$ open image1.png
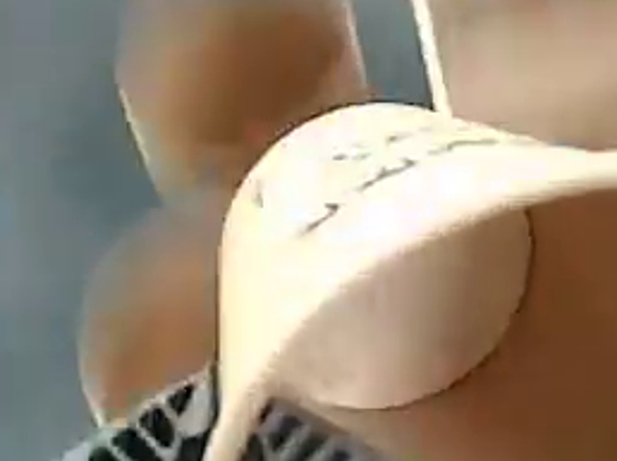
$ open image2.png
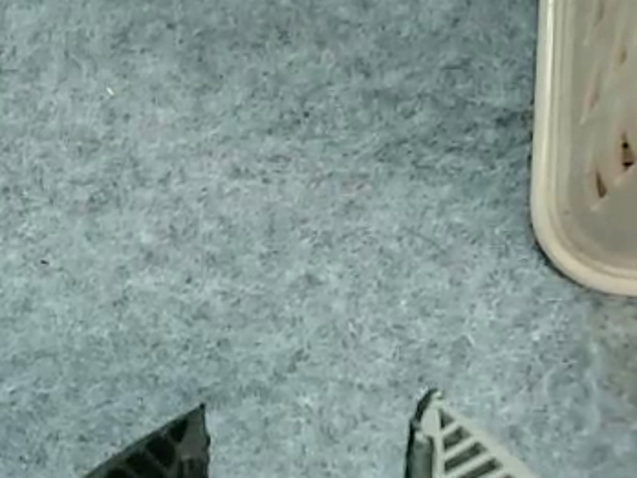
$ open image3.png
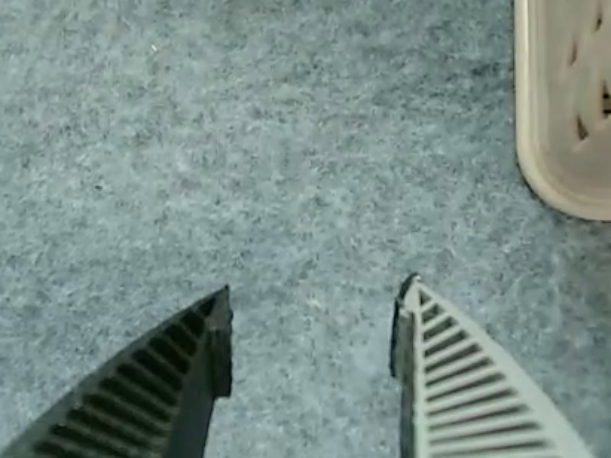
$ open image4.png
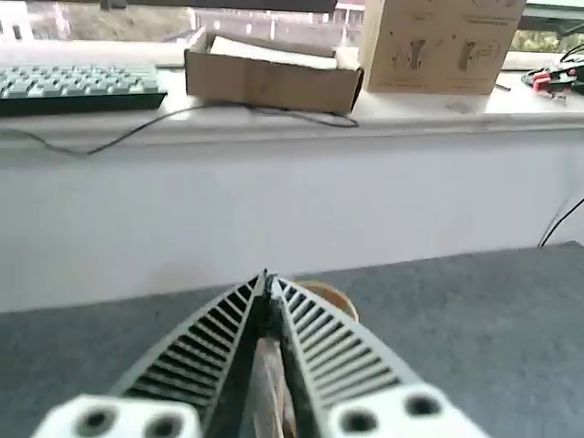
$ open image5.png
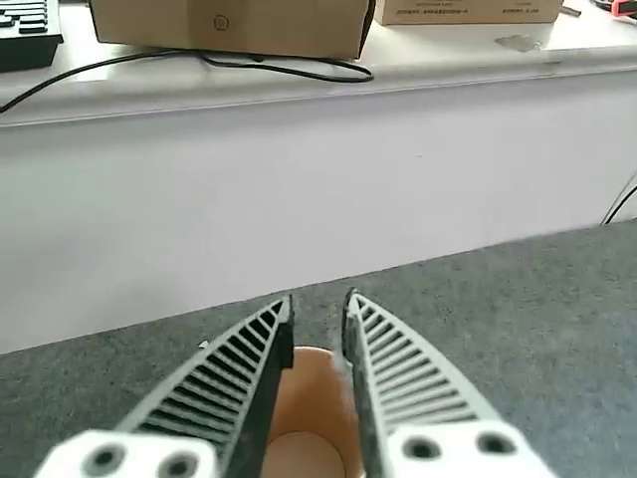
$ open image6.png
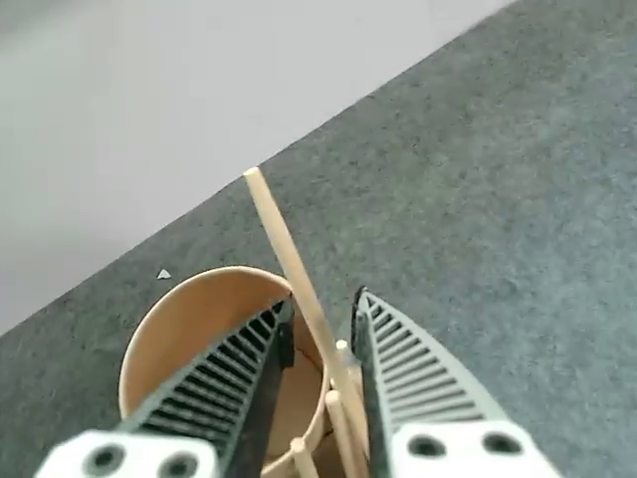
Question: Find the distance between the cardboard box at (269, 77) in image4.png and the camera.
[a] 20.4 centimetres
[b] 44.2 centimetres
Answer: b

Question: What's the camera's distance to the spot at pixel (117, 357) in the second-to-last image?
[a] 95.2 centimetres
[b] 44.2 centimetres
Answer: b

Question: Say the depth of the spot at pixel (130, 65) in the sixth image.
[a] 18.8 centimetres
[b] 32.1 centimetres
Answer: b

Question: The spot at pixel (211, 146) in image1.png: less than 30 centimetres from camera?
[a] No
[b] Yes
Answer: a

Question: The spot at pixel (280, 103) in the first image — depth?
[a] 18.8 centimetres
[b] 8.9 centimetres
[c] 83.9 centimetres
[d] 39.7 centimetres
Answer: d

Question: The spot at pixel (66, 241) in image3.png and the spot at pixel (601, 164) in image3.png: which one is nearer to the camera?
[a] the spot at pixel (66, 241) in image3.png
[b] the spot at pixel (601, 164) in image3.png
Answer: b

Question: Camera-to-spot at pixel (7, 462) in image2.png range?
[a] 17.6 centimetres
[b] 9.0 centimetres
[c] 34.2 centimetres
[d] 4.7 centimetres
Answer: a

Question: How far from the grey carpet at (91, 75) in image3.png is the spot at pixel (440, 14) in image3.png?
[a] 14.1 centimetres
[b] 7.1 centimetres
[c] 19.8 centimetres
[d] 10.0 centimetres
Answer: d

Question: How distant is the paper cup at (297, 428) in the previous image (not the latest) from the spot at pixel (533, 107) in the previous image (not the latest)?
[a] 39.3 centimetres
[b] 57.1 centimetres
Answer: a

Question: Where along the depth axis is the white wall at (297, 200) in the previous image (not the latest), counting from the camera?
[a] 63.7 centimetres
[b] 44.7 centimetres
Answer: b

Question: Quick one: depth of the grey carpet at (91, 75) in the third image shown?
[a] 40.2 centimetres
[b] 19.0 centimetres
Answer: b

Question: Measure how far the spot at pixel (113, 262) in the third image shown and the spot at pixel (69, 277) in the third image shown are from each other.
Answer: 1.3 centimetres.

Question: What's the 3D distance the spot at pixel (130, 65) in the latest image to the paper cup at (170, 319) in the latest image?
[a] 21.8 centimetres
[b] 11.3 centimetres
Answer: a

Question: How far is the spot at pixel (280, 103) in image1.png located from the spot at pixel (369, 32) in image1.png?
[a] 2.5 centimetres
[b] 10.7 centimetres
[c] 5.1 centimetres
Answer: c

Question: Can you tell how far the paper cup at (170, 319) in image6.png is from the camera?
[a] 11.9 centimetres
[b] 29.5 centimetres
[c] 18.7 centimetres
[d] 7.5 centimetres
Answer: c

